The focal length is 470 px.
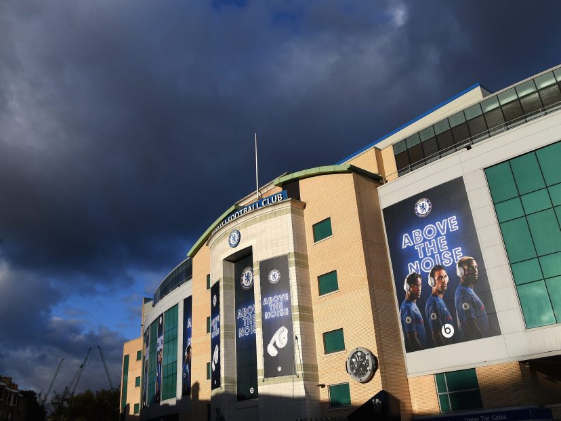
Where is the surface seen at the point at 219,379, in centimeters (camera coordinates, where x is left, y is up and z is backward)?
(599, -1671, -4693)

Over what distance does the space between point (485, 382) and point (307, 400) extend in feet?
46.4

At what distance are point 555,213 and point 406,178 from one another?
13.0 meters

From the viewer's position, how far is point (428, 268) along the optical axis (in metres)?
38.3

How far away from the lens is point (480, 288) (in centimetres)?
3479

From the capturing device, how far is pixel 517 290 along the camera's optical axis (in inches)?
1305

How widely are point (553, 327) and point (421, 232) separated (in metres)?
12.3

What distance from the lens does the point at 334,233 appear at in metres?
43.6

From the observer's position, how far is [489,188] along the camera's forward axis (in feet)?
120

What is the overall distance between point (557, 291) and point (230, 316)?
30255 mm

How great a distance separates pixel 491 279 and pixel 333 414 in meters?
16.7

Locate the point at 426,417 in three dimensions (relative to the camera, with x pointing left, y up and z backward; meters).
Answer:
(-11.01, -15.58, -35.23)

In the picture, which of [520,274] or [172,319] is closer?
[520,274]

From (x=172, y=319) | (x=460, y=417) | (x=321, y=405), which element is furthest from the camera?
(x=172, y=319)

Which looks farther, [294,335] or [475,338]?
[294,335]

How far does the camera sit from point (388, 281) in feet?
135

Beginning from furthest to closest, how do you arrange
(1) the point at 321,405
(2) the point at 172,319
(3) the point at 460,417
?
(2) the point at 172,319 → (1) the point at 321,405 → (3) the point at 460,417

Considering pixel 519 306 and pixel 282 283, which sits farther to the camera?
pixel 282 283

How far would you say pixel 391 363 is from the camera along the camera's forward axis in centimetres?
3736

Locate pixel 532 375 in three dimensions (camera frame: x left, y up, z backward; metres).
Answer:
(-17.34, -11.39, -31.96)

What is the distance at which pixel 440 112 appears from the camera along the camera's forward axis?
4989 centimetres

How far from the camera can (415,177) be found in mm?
41701

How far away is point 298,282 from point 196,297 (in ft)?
71.4
